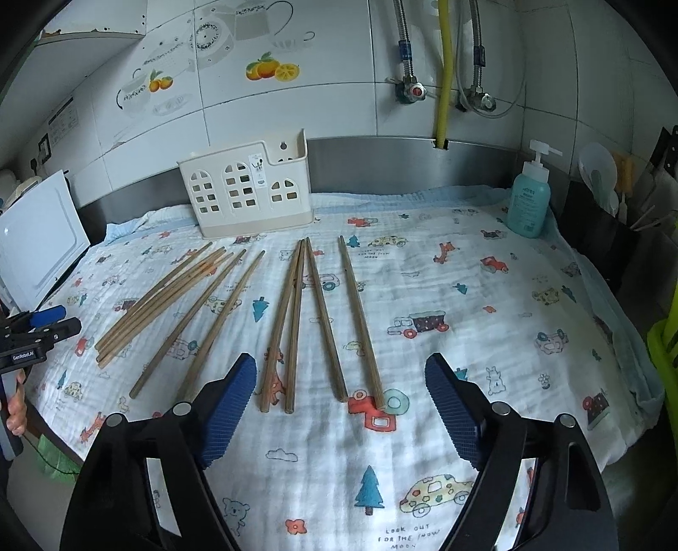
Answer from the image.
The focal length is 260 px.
Is the separation between the chopsticks located at (295, 322) and the camera under 0.32 m? -> Yes.
Camera-to-printed cloth located at (424, 428) range, in m? A rough figure will do. -> 0.16 m.
For my depth test, please say which of the tiled wall located at (331, 98) and pixel (165, 312) is the farther object. -> The tiled wall located at (331, 98).
When you look at this picture and think about how far things are from the camera, which would you say is nearer, the cream holder located at (248, 191) or pixel (325, 317)? -> Pixel (325, 317).
Is pixel (204, 181) at less than 0.53 m from the camera? -> Yes.
What's the range from the camera to pixel (409, 123), in m? A rough figure will do. -> 0.41 m.
Distance from camera to pixel (195, 291): does it exceed 0.2 m? -> Yes.
